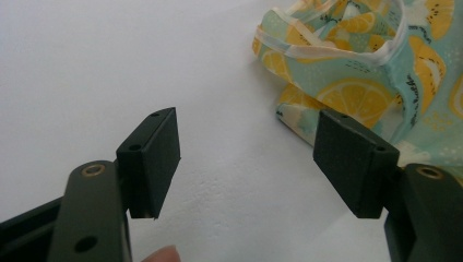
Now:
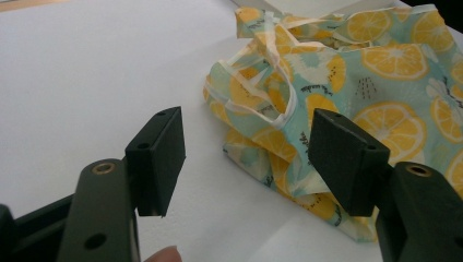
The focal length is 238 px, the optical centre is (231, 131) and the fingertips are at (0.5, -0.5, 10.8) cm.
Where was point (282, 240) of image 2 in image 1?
[351, 225]
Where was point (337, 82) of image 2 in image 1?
[440, 25]
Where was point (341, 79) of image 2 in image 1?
[446, 20]
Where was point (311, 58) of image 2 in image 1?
out of view
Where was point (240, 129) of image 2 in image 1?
[303, 84]
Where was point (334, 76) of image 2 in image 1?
[436, 18]
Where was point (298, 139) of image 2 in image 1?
[405, 82]
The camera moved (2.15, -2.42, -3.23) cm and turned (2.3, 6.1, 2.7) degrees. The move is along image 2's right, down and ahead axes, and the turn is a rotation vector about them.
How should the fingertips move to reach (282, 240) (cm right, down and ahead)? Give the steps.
Same point in image 1: (351, 225)
Lens distortion: small
Without the rotation = (351, 225) rotated by (-2.3, -6.1, -2.7) degrees = (327, 226)
Shift in x = 327 − 282 = 45 px
Pixels from centre = 327 − 231 = 96 px
Depth = (focal length × move right − pixels from centre × move ahead) / shift = (238 × 2.15 − 96 × (-3.23)) / 45 = (511.7 − (-310.08)) / 45 = 821.78 / 45 = 18.3 cm
Right of the camera = (x − centre x) × depth / focal length = (282 − 231) × 18.3 / 238 = 3.9 cm
Down from the camera = (y − centre y) × depth / focal length = (240 − 131) × 18.3 / 238 = 8.4 cm
Offset = (right, down, depth) − fingertips = (3.9, 8.4, 18.3) − (0.5, -0.5, 10.8) = (3.4, 8.9, 7.5) cm
Between the fingers? no
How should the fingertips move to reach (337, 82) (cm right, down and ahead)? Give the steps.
Same point in image 1: (440, 25)
Lens distortion: small
Without the rotation = (440, 25) rotated by (-2.3, -6.1, -2.7) degrees = (392, 36)
Shift in x = 392 − 337 = 55 px
Pixels from centre = 392 − 231 = 161 px
Depth = (focal length × move right − pixels from centre × move ahead) / shift = (238 × 2.15 − 161 × (-3.23)) / 55 = (511.7 − (-520.03)) / 55 = 1031.73 / 55 = 18.8 cm
Right of the camera = (x − centre x) × depth / focal length = (337 − 231) × 18.8 / 238 = 8.4 cm
Down from the camera = (y − centre y) × depth / focal length = (82 − 131) × 18.8 / 238 = -3.9 cm
Offset = (right, down, depth) − fingertips = (8.4, -3.9, 18.8) − (0.5, -0.5, 10.8) = (7.9, -3.4, 8.0) cm
Between the fingers? no
